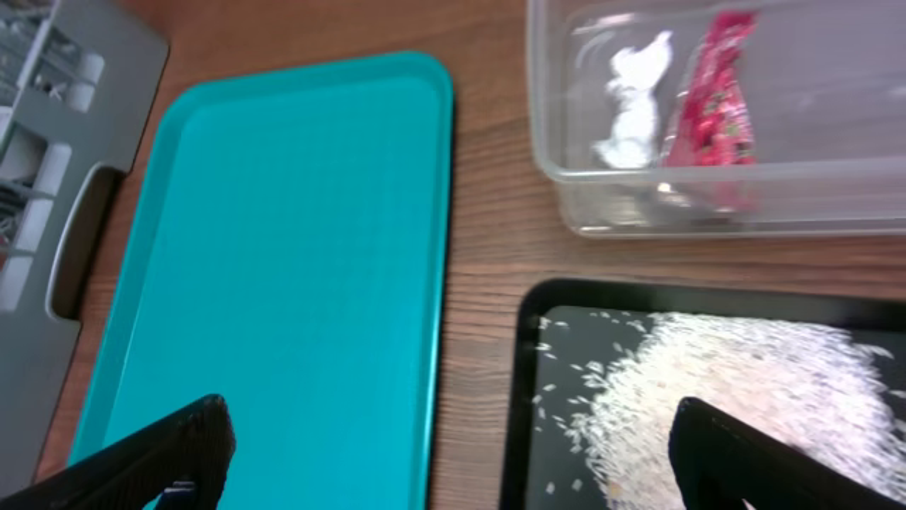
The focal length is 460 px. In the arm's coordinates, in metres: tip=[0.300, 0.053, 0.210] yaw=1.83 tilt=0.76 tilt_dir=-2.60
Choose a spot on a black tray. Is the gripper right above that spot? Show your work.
Black tray: pixel (872, 318)
Where the gripper would land: (536, 401)
Gap right in the picture ≈ 0.189 m
Gap up in the picture ≈ 0.047 m
Picture right, in the arm's axes = (cos(yaw), sin(yaw)) = (cos(1.83), sin(1.83)) = (-0.256, 0.967)
Picture up, in the arm's axes = (-sin(yaw), cos(yaw)) = (-0.967, -0.256)
Move = gap right × picture right + gap up × picture up = 0.189 × (-0.256, 0.967) + 0.047 × (-0.967, -0.256) = (-0.094, 0.171) m
Goal = tip + move = (0.300, 0.053) + (-0.094, 0.171) = (0.206, 0.224) m
Distance to move = √((-0.094)² + 0.171²) = 0.195 m
Lined up (within 0.02 m)? 0.195 ≥ 0.02, so no
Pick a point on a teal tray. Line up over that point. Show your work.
Teal tray: pixel (275, 312)
Where the gripper would land: (536, 401)
Gap right in the picture ≈ -0.205 m
Gap up in the picture ≈ 0.067 m
Picture right, in the arm's axes = (cos(yaw), sin(yaw)) = (cos(1.83), sin(1.83)) = (-0.256, 0.967)
Picture up, in the arm's axes = (-sin(yaw), cos(yaw)) = (-0.967, -0.256)
Move = gap right × picture right + gap up × picture up = -0.205 × (-0.256, 0.967) + 0.067 × (-0.967, -0.256) = (-0.012, -0.215) m
Goal = tip + move = (0.300, 0.053) + (-0.012, -0.215) = (0.288, -0.162) m
Distance to move = √((-0.012)² + (-0.215)²) = 0.215 m
Lined up already (within 0.02 m)? 0.215 ≥ 0.02, so no
